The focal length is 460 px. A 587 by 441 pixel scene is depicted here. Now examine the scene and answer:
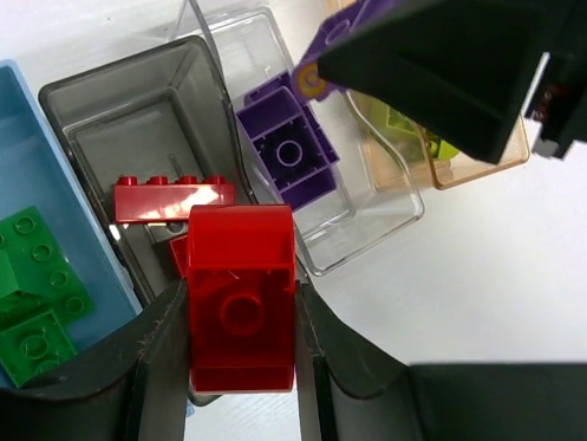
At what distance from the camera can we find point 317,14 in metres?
0.318

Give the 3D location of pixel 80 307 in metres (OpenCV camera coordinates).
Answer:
(-0.113, 0.046, 0.237)

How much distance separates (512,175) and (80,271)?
332 millimetres

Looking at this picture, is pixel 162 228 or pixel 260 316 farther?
pixel 162 228

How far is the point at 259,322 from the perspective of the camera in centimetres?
13.5

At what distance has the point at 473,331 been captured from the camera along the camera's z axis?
0.363 meters

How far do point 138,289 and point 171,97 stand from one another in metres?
0.114

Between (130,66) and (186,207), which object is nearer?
(130,66)

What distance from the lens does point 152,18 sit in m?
0.272

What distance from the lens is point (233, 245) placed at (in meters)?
0.133

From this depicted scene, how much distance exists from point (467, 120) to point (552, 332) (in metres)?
0.308

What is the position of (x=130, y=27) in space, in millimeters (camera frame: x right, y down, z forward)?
(-95, -112, 267)

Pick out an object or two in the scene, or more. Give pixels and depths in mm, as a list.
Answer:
- grey bin (108, 116): 259 mm
- red brick (241, 299): 134 mm

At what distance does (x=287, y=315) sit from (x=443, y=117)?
0.094m

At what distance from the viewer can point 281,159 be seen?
24.5 centimetres

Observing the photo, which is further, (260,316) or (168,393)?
(260,316)

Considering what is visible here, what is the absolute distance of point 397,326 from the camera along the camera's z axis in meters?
0.335

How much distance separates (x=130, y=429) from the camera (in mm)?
71
